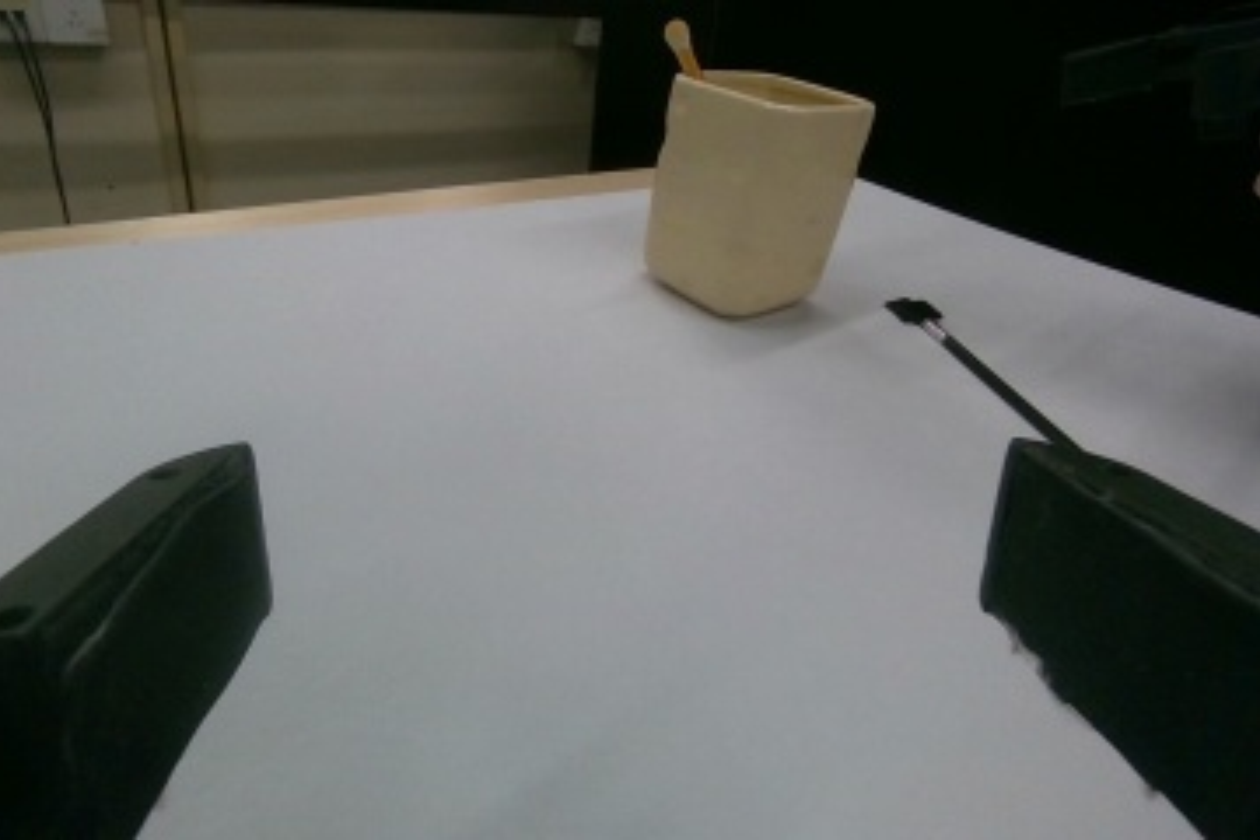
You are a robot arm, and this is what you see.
The cup — how wide is it in reality?
[A] 10 cm
[B] 2 cm
[C] 5 cm
Answer: [A] 10 cm
how far away is the cup at pixel column 754, row 194 from the black brush at pixel column 992, row 376
[A] 32 cm
[B] 15 cm
Answer: [B] 15 cm
